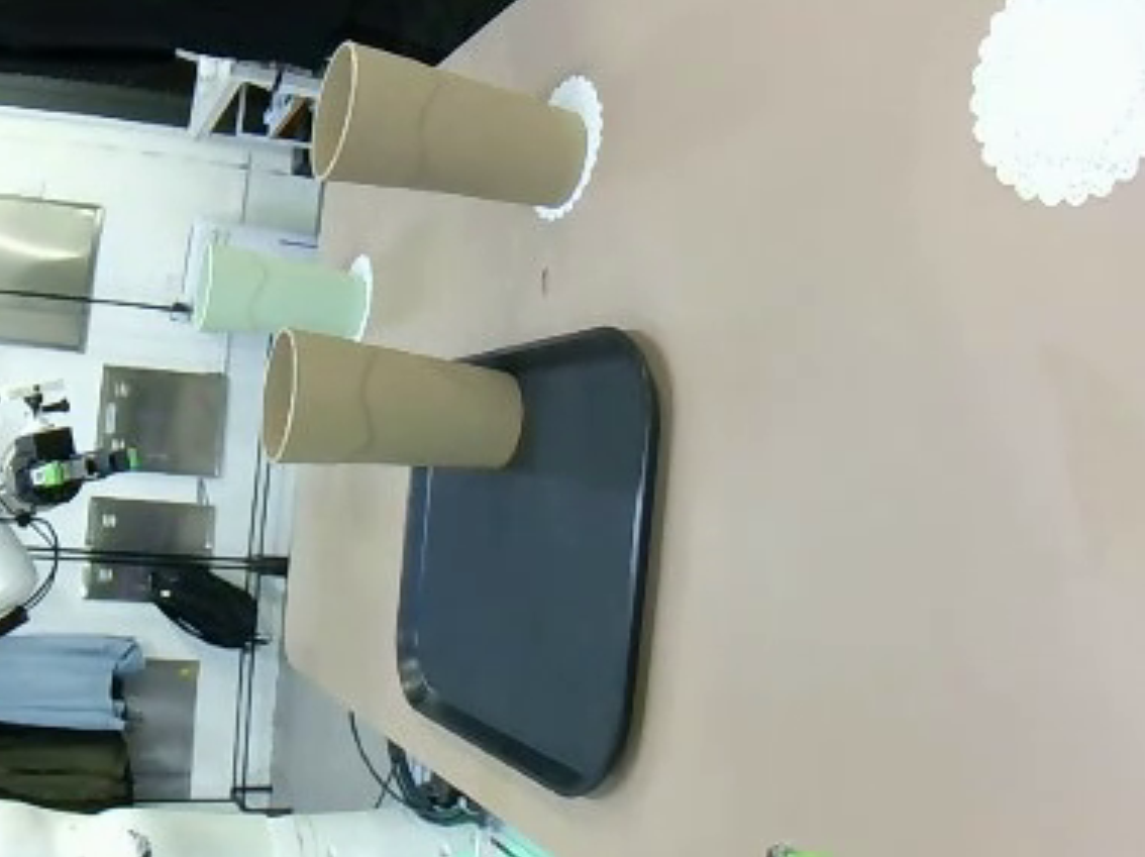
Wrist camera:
Operator: Of the brown cup at (343,398) and the small white scalloped paper doily at (1076,80), which lies nearer to the camera?
Robot: The small white scalloped paper doily
Operator: Length of the brown cup at (343,398)? Roughly is fine.
Robot: 167 millimetres
Operator: How wide must the gripper open to fit around the brown cup at (343,398)? Roughly is fine.
Robot: 68 millimetres
